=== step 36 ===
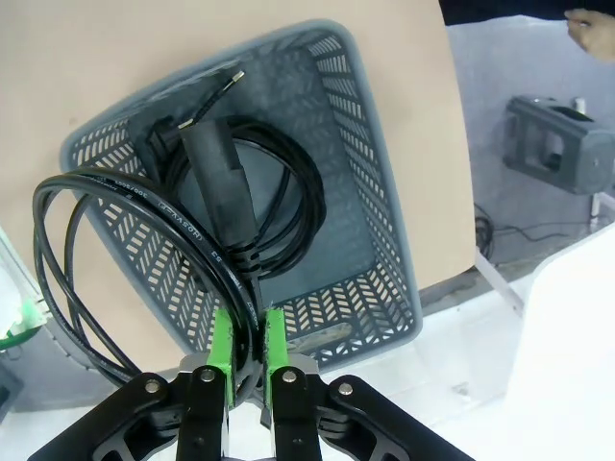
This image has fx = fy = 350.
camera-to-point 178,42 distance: 11.2 in
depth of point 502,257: 61.4 in
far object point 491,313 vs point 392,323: point 491,313
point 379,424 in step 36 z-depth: 3.2 in
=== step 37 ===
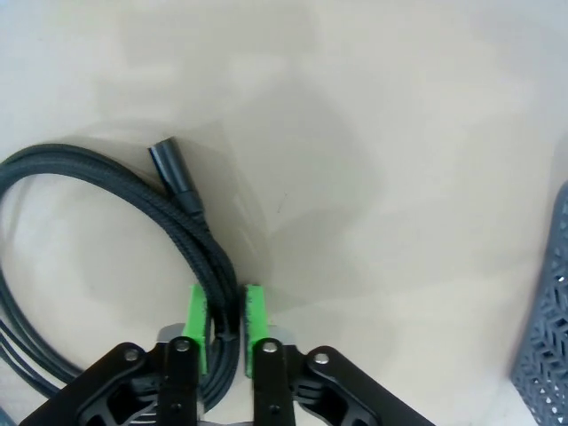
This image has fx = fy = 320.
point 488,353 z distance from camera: 7.9 in
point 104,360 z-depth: 3.2 in
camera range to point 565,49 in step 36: 42.2 in
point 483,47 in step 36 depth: 42.2 in
